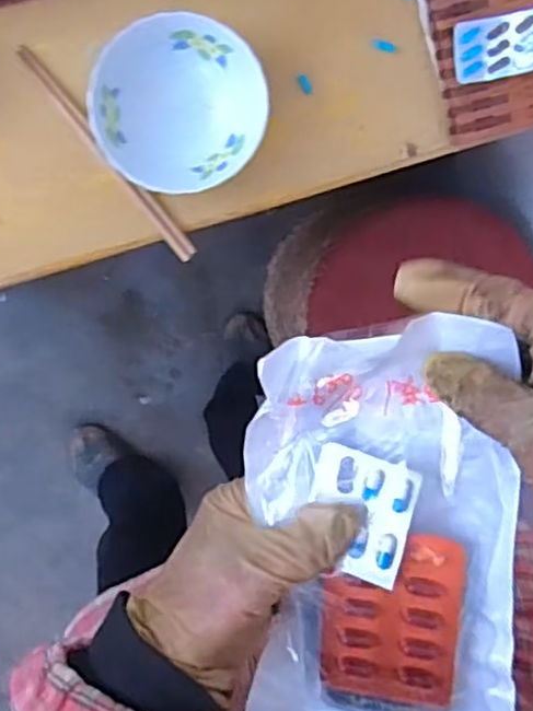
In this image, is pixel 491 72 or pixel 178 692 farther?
pixel 491 72

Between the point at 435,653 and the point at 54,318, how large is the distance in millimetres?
870

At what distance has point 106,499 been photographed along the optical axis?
1116 millimetres

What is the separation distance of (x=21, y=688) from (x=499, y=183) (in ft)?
2.667

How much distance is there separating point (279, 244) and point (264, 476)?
80.7 cm

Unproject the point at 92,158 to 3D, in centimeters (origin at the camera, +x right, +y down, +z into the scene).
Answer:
(-15.4, -17.5, 62.5)

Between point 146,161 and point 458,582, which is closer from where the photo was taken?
point 458,582

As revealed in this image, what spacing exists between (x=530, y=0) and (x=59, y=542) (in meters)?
0.979

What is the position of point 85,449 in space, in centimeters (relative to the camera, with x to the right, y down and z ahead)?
(-27.7, 14.2, 110.1)

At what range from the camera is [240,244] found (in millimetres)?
1097

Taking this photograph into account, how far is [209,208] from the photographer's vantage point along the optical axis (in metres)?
0.670

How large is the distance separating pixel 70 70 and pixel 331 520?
0.482m

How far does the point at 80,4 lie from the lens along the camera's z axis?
1.998 ft

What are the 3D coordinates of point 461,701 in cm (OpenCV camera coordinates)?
(8.5, 15.3, 34.6)

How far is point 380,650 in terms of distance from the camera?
334mm

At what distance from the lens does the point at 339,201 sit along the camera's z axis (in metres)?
1.045

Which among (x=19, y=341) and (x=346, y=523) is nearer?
(x=346, y=523)

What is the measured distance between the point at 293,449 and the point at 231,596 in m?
0.069

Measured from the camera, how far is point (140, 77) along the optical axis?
601 millimetres

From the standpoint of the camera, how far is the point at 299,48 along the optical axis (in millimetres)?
658

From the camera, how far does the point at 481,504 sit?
325 mm

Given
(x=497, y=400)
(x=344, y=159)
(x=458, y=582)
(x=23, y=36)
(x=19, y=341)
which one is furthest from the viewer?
(x=19, y=341)

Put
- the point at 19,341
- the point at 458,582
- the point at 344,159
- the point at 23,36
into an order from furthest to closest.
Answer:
the point at 19,341, the point at 344,159, the point at 23,36, the point at 458,582
